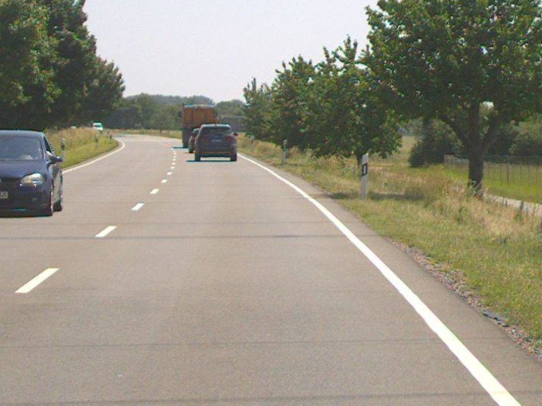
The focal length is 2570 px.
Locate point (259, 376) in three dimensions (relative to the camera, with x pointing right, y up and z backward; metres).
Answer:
(-0.07, -1.05, -15.65)

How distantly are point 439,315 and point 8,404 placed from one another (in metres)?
7.12

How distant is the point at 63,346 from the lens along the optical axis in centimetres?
1761

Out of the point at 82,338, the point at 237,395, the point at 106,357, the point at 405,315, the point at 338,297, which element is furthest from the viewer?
the point at 338,297

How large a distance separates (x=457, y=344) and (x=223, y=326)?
7.21ft

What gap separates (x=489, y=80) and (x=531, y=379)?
41.9m

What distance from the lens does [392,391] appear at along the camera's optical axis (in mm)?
14842

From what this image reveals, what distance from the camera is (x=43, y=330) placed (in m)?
19.1

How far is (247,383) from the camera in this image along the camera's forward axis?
50.3 feet

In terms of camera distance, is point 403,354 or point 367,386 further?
point 403,354

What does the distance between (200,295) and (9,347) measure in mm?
5594

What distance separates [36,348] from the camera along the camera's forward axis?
17.6 meters

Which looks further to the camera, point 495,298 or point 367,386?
point 495,298

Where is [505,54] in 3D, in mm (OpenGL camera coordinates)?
(5229, 3280, -57056)

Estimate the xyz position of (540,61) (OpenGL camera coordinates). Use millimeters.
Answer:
(5941, 3103, -56527)

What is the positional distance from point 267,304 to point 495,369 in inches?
234

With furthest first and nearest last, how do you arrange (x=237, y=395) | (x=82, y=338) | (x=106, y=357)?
(x=82, y=338) → (x=106, y=357) → (x=237, y=395)

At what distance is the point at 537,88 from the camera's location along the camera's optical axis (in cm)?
5702

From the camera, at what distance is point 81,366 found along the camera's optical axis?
642 inches

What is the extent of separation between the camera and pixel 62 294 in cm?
2309

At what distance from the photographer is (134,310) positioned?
69.2ft

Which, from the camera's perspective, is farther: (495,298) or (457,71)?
(457,71)

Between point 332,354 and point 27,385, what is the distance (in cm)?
282
